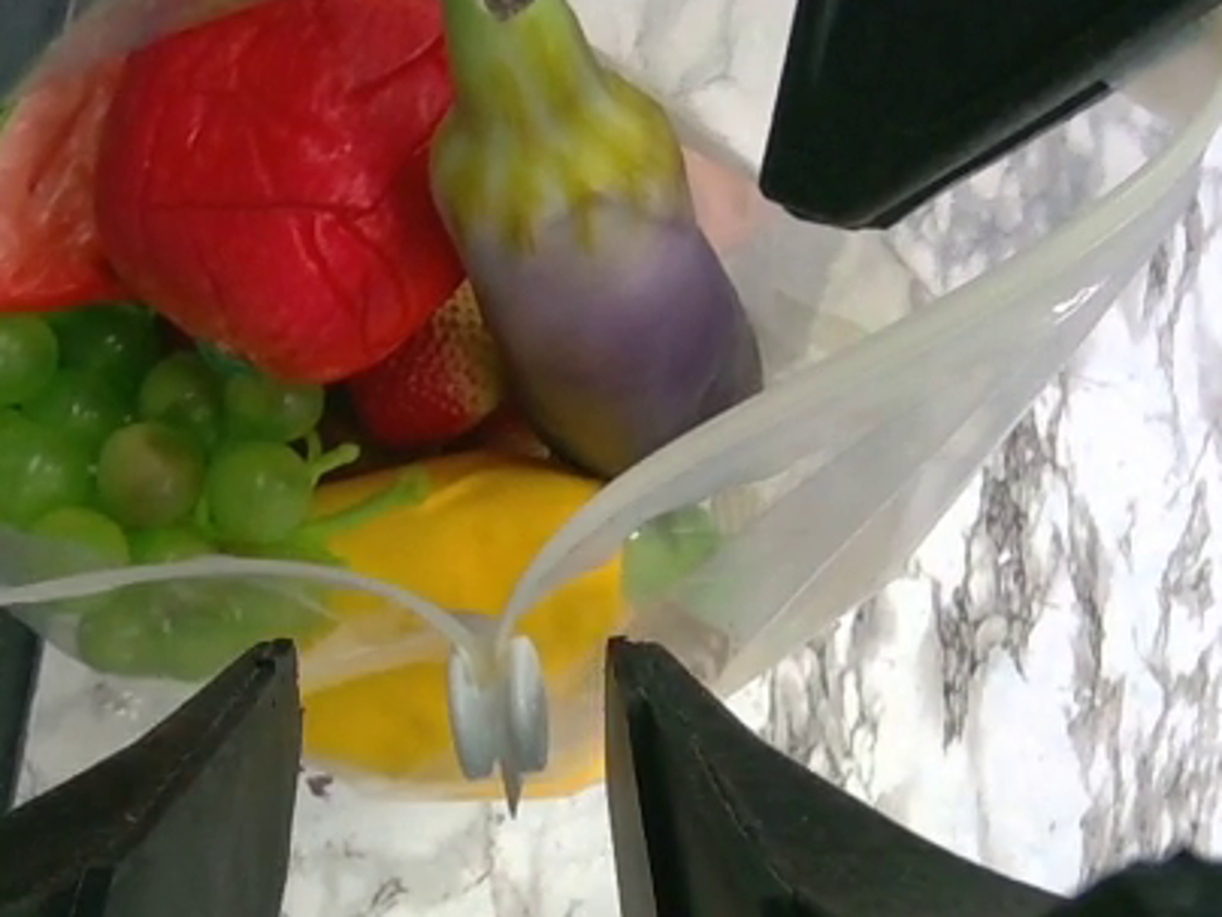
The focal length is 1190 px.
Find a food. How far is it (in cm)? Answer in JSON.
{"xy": [270, 219], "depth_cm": 17.3}
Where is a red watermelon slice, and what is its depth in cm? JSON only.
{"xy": [28, 255], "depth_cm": 20.4}
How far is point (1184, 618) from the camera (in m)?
0.597
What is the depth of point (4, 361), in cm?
21.3
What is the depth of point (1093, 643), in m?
0.565
